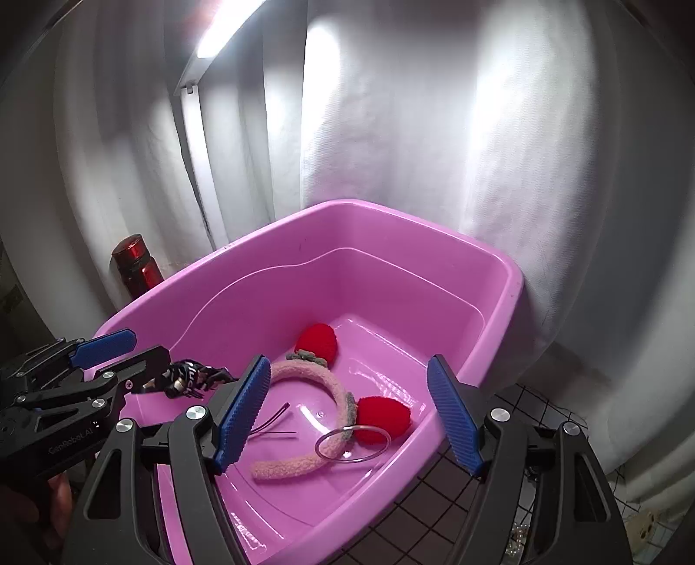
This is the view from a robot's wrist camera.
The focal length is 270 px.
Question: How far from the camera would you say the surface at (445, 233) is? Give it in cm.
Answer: 26.3

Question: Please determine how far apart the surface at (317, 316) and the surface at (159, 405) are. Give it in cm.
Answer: 25.4

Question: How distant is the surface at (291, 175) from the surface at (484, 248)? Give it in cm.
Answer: 35.1

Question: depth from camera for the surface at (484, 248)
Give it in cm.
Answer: 23.7

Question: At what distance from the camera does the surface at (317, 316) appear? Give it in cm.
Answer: 39.4

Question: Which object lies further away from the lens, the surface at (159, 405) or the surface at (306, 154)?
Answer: surface at (306, 154)

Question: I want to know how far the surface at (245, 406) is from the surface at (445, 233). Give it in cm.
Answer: 25.0

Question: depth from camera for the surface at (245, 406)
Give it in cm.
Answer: 8.2

